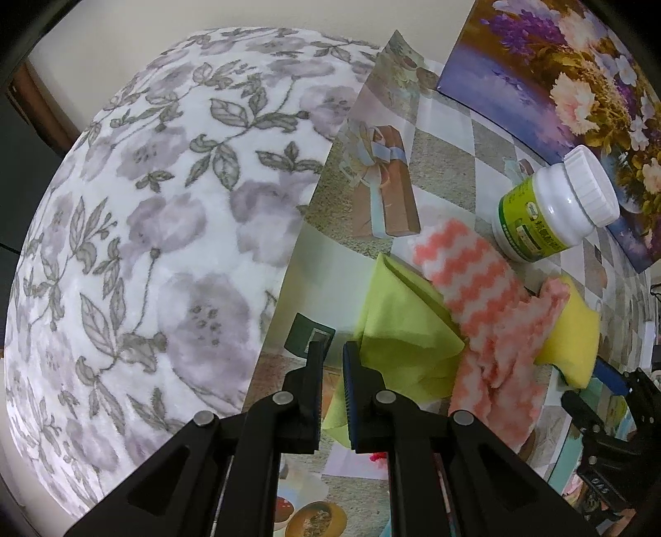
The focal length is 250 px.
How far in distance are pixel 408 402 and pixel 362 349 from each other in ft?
0.185

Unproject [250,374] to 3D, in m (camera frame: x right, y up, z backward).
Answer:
(-0.044, -0.050, -0.131)

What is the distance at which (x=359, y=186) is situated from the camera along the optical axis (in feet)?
0.488

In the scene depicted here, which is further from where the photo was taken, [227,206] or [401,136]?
[401,136]

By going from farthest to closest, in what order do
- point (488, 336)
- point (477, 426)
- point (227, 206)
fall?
1. point (227, 206)
2. point (488, 336)
3. point (477, 426)

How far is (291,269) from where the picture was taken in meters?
0.121

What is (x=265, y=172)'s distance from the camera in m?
0.156

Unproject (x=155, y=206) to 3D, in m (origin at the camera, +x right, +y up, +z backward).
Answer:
(-0.124, 0.055, -0.143)

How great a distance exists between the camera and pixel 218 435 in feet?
0.204

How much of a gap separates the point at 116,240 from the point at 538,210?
289 millimetres

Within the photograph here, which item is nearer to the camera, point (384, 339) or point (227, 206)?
point (384, 339)

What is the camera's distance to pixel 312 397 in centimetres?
8.2

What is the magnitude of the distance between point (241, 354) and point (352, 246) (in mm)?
87

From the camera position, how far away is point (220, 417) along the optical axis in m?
0.123

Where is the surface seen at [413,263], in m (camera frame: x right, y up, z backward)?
(0.053, 0.012, -0.152)

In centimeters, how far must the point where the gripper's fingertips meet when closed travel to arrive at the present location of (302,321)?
2.1

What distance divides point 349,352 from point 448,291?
6.7 cm

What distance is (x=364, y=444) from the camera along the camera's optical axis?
65mm

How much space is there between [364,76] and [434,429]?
283mm

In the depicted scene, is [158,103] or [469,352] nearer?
[469,352]

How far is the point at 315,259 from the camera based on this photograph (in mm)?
131

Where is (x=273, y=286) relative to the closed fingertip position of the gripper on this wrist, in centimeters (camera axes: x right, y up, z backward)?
(-3.2, 3.3, -1.1)

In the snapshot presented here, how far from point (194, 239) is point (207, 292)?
0.036 m

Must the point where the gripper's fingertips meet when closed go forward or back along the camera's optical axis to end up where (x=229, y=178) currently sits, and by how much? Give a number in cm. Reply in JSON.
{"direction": "forward", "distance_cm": 2.3}

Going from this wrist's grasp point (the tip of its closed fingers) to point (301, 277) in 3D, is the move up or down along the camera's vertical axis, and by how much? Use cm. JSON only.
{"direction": "up", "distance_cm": 3.8}

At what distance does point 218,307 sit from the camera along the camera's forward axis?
0.446ft

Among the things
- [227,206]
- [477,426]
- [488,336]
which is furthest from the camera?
[227,206]
